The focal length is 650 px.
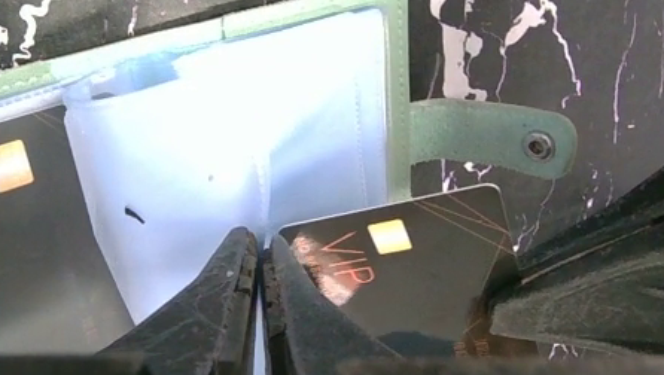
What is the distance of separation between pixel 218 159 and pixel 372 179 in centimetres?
5.6

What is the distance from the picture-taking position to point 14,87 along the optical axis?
13.4 centimetres

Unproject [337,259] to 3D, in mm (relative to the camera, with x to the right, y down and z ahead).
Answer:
(1, 17, 157)

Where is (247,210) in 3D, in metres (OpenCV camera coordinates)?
(-0.023, 0.006, 0.175)

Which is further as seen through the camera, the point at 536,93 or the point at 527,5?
the point at 536,93

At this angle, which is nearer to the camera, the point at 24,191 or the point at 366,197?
the point at 24,191

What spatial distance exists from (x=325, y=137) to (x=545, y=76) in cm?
10.2

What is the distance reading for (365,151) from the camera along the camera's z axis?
0.195 m

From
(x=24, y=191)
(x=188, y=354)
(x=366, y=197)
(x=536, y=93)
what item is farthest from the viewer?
(x=536, y=93)

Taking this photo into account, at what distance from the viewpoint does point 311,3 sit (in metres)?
0.172

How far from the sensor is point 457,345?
16.9cm

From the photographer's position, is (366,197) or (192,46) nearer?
(192,46)

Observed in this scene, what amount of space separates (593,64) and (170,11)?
0.171 meters

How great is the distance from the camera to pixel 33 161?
0.140 metres

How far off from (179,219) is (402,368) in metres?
0.137

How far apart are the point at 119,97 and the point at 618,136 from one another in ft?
0.714

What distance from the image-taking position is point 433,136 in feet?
0.705

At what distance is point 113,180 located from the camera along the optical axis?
0.496 feet

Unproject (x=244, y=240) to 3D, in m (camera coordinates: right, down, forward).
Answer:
(-0.019, 0.011, 0.138)

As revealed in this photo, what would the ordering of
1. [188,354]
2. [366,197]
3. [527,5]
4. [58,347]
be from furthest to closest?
[527,5] → [366,197] → [58,347] → [188,354]

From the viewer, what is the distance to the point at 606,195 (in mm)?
295

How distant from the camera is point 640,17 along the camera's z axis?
25.9cm

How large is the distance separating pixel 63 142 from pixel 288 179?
0.205 feet
